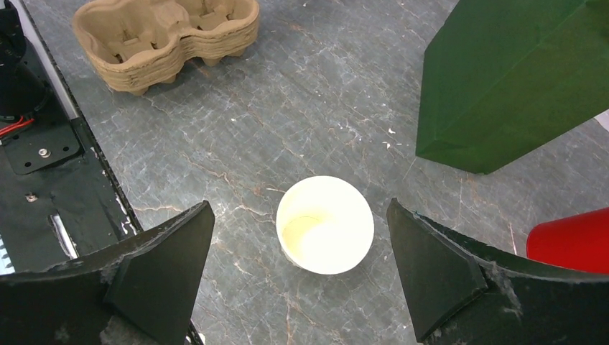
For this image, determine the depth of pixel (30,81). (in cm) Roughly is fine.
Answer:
Approximately 35 cm.
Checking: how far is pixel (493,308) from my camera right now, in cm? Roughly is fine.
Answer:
Its depth is about 7 cm.
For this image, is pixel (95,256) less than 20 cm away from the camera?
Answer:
Yes
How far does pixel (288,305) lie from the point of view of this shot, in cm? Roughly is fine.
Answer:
Close to 35 cm.
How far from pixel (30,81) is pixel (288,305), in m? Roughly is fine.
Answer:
It comes to 0.39 m.
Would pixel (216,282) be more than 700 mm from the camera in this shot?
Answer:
No
